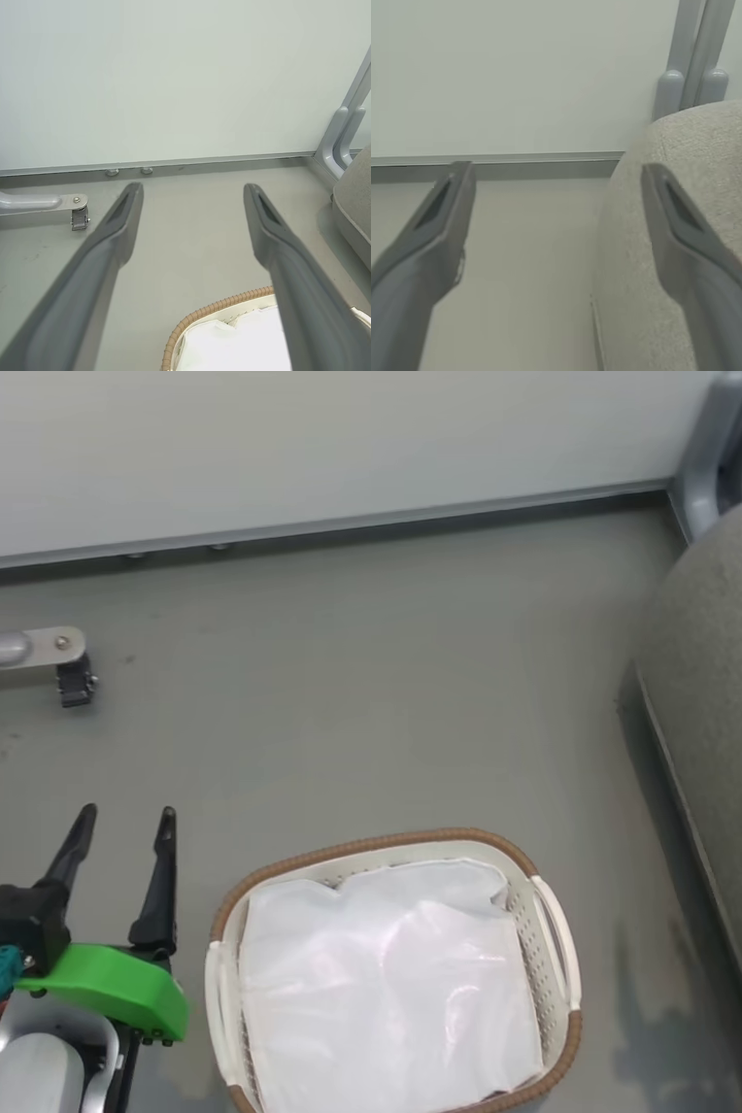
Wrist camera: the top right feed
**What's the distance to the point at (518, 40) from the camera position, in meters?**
The point at (518, 40) sits about 0.571 meters away.

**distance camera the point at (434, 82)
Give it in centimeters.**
Estimated at 60.8 centimeters.

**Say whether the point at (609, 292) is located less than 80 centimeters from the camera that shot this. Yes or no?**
yes

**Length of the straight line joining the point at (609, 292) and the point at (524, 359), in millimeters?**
Somewhere around 223 millimeters.

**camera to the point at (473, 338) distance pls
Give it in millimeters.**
Looks like 566 millimeters.

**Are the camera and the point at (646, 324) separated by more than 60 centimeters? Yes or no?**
no

